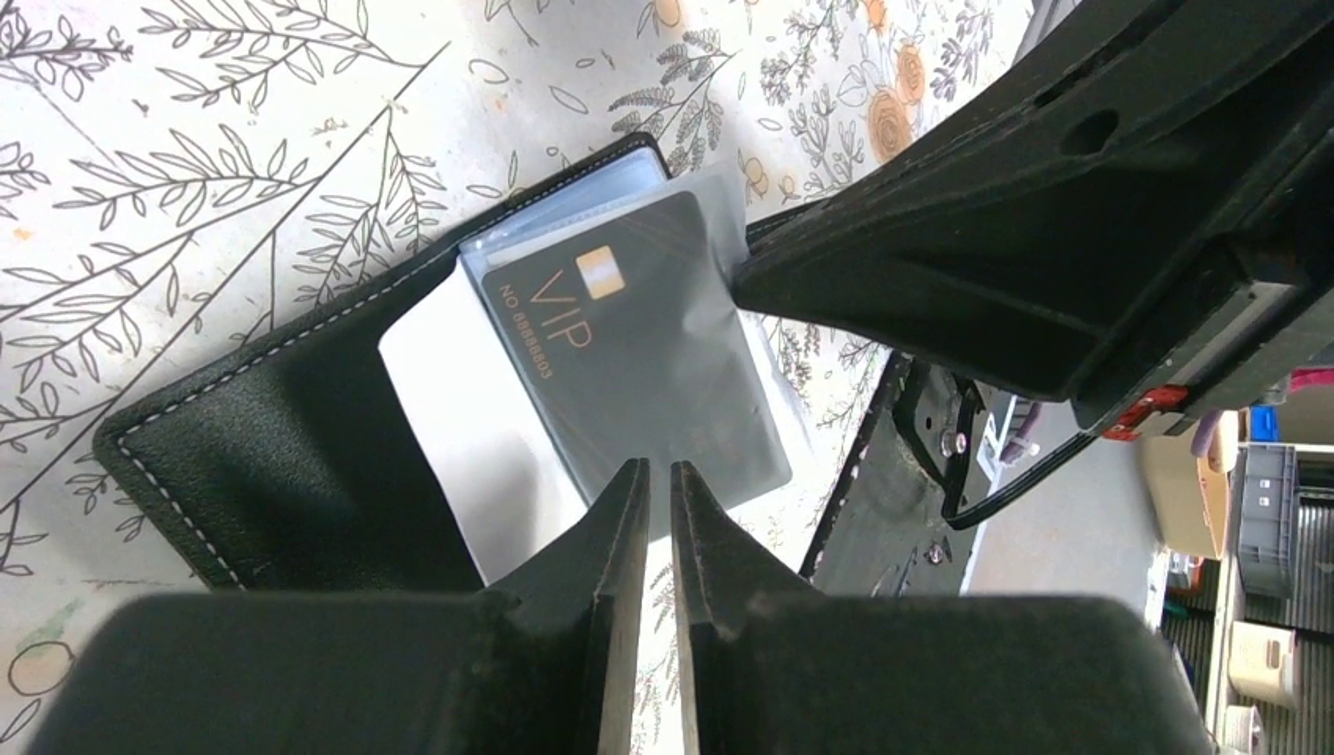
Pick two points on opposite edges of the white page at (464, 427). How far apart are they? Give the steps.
Real size ≈ 2.8 cm
Edge pixels: (421, 450), (527, 395)
Size in pixels = √((527 − 421)² + (450 − 395)²) = 119 px
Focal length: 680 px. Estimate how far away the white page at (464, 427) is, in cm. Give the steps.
Depth = focal length × real size ÷ size in pixels = 680 × 2.8 ÷ 119 = 16.0 cm
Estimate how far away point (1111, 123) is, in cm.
11.2
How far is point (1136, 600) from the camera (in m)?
0.62
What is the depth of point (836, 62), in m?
0.28
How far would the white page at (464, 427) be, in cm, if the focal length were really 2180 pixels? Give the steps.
Depth = focal length × real size ÷ size in pixels = 2180 × 2.8 ÷ 119 = 51.3 cm
